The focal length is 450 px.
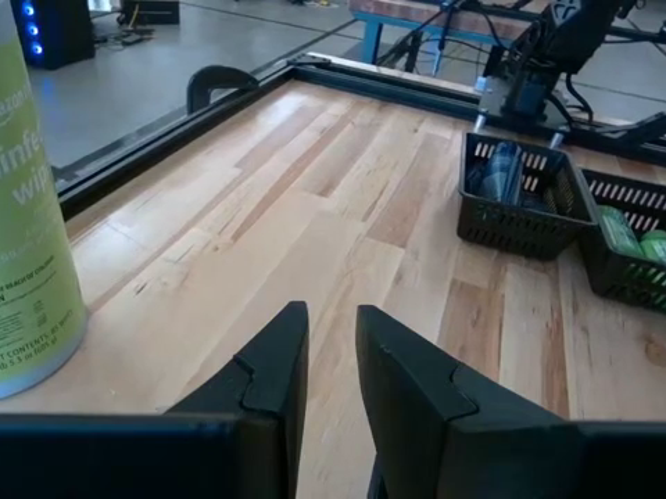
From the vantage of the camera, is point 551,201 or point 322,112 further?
point 322,112

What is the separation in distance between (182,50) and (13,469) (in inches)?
168.74

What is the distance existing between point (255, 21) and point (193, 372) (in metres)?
5.21

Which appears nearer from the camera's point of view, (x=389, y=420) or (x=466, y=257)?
(x=389, y=420)

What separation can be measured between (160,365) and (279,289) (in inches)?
4.23

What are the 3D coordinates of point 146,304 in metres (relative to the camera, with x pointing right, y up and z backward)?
(-0.134, -0.039, -0.311)

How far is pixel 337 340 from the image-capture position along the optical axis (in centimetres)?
31.3

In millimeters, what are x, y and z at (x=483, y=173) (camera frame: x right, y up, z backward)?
(151, 76, -470)

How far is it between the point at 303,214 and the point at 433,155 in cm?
23.3

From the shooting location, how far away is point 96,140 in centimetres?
230.3

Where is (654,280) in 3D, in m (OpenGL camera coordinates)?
(0.250, -0.025, -0.373)

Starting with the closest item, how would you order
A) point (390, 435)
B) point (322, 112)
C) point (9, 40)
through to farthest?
point (390, 435), point (9, 40), point (322, 112)

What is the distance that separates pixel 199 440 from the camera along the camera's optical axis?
0.03 meters

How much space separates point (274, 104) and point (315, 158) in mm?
176

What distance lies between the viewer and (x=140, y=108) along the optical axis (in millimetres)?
2673

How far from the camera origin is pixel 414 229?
44.1cm

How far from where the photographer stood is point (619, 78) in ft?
13.39

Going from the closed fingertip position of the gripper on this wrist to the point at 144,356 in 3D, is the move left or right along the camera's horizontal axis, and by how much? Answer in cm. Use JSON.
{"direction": "left", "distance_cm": 12.0}

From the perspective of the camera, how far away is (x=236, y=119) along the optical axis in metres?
0.59

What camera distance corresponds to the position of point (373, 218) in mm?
447

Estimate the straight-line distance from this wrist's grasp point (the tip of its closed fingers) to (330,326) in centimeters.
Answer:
21.6

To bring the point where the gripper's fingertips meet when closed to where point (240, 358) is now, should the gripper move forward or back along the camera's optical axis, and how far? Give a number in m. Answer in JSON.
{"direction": "back", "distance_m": 0.035}

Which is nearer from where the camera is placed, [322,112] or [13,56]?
[13,56]

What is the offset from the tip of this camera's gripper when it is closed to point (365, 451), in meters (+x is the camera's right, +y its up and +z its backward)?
(0.018, -0.092, -0.141)

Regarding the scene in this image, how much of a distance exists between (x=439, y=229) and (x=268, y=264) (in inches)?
6.98

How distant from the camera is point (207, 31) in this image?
4.29 m

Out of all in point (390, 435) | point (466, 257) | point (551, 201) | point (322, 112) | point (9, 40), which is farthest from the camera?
point (322, 112)
